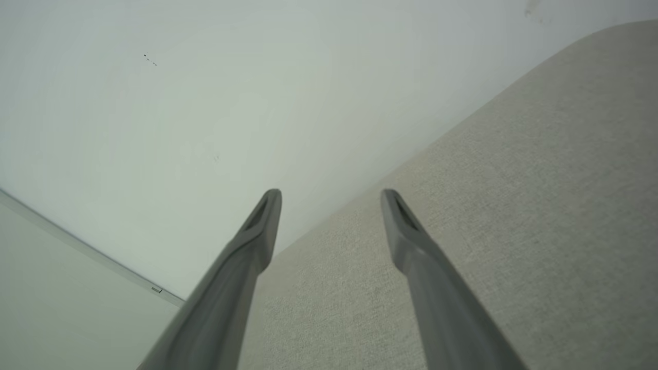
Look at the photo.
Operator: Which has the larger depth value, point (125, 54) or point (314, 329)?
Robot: Point (125, 54).
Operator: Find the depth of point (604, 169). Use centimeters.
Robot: 19 cm.
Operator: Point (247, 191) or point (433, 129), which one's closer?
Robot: Point (433, 129).
